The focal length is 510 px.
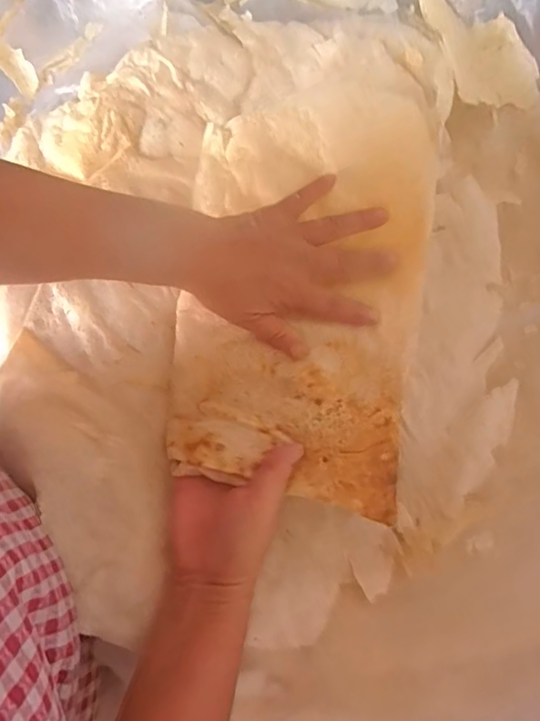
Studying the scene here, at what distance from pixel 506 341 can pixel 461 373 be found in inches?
1.90

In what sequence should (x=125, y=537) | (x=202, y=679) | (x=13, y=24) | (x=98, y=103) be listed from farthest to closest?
(x=13, y=24), (x=98, y=103), (x=125, y=537), (x=202, y=679)

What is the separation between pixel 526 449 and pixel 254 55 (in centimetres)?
41.6

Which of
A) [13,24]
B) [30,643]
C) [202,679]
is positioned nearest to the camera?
[30,643]

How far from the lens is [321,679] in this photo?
39.3 centimetres

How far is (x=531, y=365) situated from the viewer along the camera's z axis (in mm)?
449

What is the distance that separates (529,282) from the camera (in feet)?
1.54

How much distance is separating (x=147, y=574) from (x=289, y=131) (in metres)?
0.35

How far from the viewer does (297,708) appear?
382mm

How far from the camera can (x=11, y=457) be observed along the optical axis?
38.9cm

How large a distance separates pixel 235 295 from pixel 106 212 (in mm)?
103

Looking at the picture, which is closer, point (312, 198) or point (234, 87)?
point (312, 198)

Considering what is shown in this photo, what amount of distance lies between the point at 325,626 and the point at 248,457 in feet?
0.46

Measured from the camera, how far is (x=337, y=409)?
1.230 ft

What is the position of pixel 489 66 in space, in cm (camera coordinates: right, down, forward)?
(19.8, -27.0, 47.3)

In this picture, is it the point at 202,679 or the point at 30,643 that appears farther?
the point at 202,679

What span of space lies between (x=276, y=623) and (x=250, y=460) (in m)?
0.12

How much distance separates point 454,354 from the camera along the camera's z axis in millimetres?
458

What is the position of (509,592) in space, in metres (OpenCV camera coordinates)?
(0.176, 0.171, 0.410)

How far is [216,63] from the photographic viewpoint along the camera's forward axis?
45.2 centimetres

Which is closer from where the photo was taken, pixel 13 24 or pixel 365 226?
pixel 365 226

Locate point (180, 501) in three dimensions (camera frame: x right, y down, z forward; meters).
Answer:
(-0.069, 0.105, 0.384)

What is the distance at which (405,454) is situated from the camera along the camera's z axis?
446 millimetres
